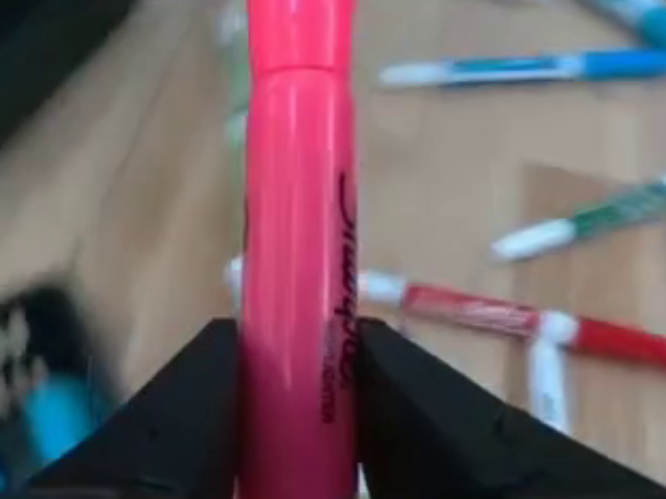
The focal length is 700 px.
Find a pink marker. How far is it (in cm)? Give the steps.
Pixel: (300, 335)
Edges: (246, 259), (355, 261)
Apparent size = √((355 - 246)² + (261 - 259)²) = 109 px
Actual size ≈ 1.5 cm
Distance = focal length × actual size / apparent size = 700 × 1.5 / 109 = 9.6 cm
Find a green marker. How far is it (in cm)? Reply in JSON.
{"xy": [632, 206], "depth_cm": 27.2}
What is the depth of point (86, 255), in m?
0.265
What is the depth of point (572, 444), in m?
0.067
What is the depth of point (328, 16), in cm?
10.5
